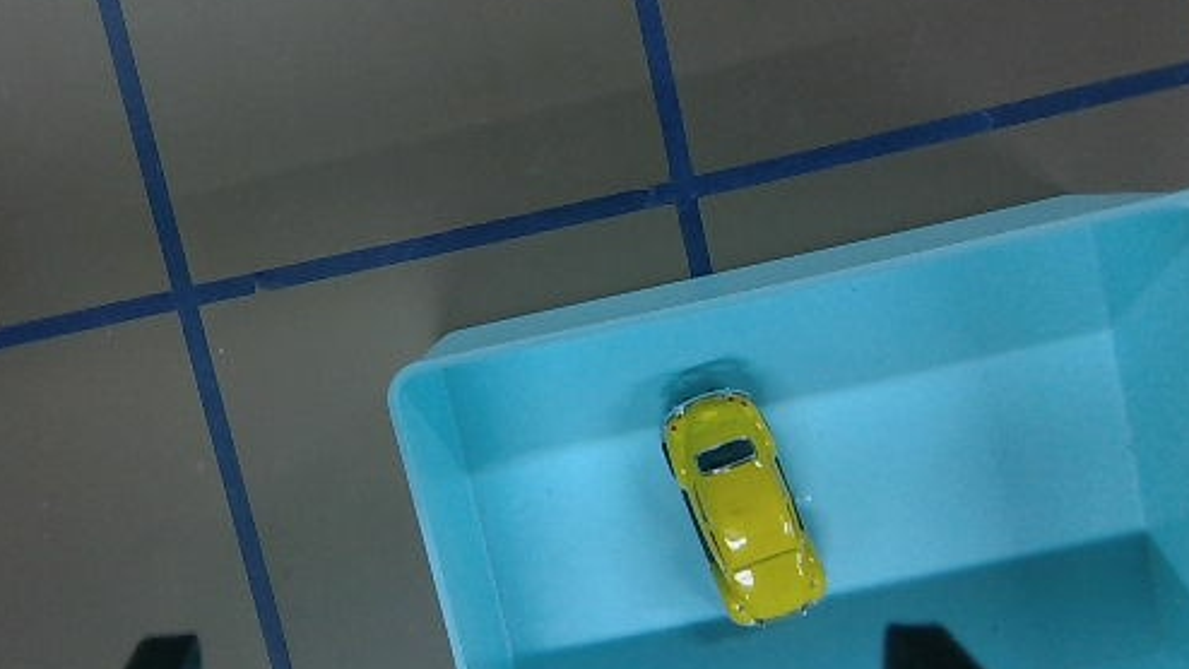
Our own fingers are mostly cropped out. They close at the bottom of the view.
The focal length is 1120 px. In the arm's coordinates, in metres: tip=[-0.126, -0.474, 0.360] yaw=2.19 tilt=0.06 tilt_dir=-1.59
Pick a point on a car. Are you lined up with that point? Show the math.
Car: pixel (718, 443)
Spot straight below the gripper: (522, 352)
Gap right in the picture ≈ 0.086 m
Gap up in the picture ≈ -0.054 m
Picture right, in the arm's axes = (cos(yaw), sin(yaw)) = (cos(2.19), sin(2.19)) = (-0.580, 0.814)
Picture up, in the arm's axes = (-sin(yaw), cos(yaw)) = (-0.814, -0.580)
Move = gap right × picture right + gap up × picture up = 0.086 × (-0.580, 0.814) + (-0.054) × (-0.814, -0.580) = (-0.006, 0.101) m
Goal = tip + move = (-0.126, -0.474) + (-0.006, 0.101) = (-0.132, -0.373) m
Distance to move = √((-0.006)² + 0.101²) = 0.101 m
Lined up (within 0.02 m)? 0.101 ≥ 0.02, so no
